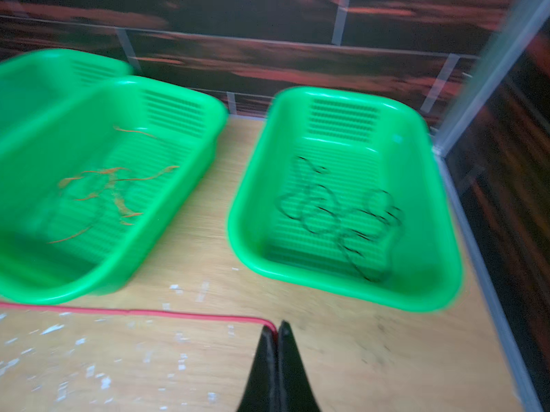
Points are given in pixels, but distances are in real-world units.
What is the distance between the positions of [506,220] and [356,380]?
0.335 metres

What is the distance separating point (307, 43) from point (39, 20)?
605mm

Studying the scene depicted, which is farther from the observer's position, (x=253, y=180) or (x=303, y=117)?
(x=303, y=117)

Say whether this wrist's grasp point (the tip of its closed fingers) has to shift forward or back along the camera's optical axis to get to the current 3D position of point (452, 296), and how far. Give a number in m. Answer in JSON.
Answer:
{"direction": "forward", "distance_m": 0.135}

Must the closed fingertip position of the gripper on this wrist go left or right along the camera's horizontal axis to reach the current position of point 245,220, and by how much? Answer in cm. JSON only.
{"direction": "left", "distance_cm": 3.6}

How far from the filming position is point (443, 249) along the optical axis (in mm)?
265

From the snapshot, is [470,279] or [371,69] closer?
[470,279]

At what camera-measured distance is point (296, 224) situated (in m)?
0.380

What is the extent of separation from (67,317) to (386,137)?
1.899ft

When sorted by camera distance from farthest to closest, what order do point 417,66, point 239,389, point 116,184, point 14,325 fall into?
1. point 417,66
2. point 116,184
3. point 14,325
4. point 239,389

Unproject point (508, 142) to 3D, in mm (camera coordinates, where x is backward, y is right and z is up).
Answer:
(-386, 387, 98)

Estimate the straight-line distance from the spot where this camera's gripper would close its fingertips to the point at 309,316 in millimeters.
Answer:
233

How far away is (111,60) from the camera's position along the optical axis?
0.510m

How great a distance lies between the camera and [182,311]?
0.304 metres

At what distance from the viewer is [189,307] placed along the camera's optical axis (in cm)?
30.7

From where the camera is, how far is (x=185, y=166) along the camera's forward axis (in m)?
0.322

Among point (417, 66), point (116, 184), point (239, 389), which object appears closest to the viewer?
point (239, 389)

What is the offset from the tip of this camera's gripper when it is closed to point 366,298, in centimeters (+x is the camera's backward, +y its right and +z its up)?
(-13.5, 9.1, -3.5)

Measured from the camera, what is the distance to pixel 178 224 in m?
0.381

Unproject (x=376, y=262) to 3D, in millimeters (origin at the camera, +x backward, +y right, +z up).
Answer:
(-348, 151, -78)

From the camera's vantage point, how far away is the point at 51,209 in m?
0.376

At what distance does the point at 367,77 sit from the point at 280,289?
0.429m

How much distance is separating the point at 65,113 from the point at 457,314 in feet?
2.152

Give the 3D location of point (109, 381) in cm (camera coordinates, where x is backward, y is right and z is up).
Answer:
(-25.9, -18.8, -18.5)

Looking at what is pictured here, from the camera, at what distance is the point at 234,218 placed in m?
0.274

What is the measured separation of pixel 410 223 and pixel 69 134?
1.855ft

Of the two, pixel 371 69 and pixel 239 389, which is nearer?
pixel 239 389
